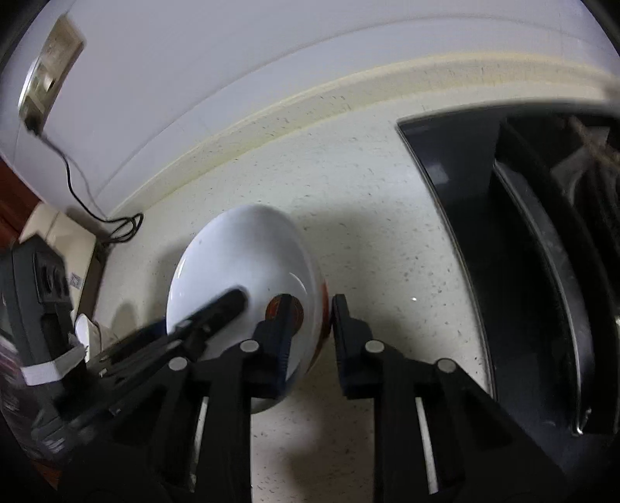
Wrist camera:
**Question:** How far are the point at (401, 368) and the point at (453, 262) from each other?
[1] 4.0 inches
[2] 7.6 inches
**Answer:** 1

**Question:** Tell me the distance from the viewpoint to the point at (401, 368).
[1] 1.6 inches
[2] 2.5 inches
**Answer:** 2

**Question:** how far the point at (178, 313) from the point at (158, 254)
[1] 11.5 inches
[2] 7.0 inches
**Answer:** 2

